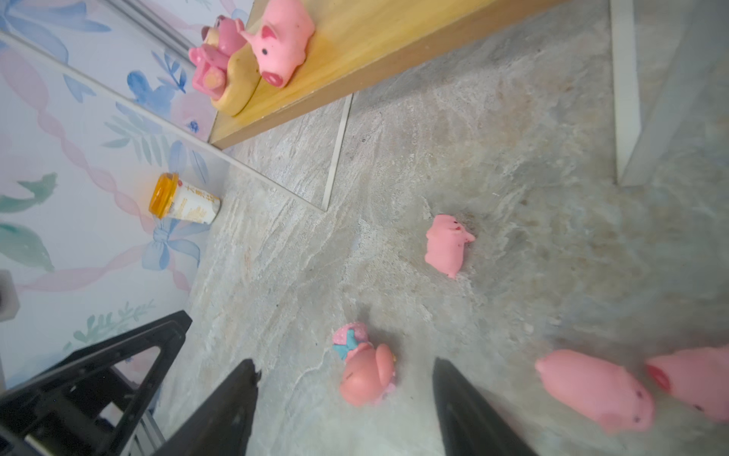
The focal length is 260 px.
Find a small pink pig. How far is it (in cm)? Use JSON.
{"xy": [586, 382], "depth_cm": 15.2}
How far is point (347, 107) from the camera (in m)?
0.382
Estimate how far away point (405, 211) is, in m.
0.271
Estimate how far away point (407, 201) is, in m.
0.273
